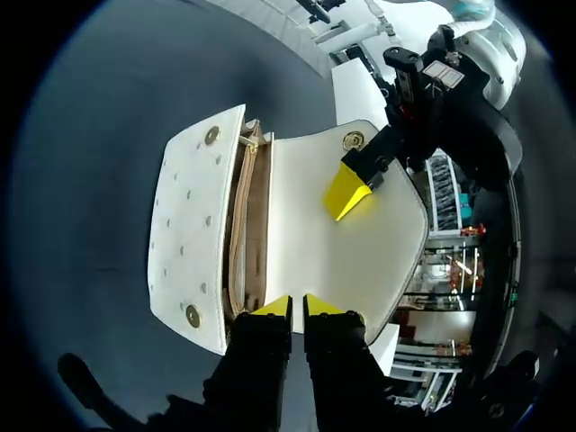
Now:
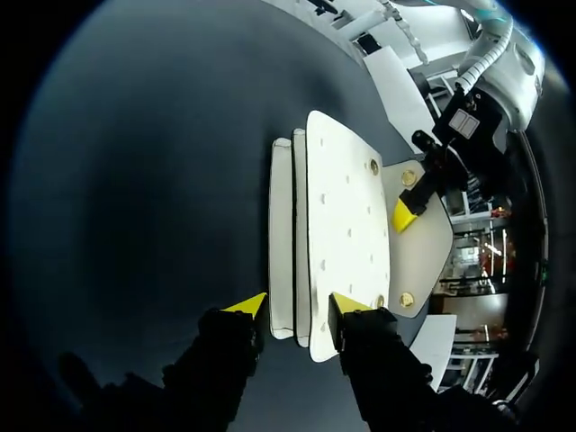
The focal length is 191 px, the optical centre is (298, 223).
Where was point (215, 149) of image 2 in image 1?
[147, 147]
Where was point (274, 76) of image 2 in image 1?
[208, 89]
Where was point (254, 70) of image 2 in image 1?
[191, 86]
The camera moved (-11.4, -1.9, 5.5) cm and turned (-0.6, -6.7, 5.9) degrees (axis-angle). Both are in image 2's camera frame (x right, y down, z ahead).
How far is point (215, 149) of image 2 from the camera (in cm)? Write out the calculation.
In image 1: (147, 147)
Lens distortion: too large to triangulate
Estimated depth ~ 13.9 cm
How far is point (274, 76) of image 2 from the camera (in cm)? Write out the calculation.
In image 1: (208, 89)
Lens distortion: too large to triangulate
Estimated depth ~ 19.3 cm
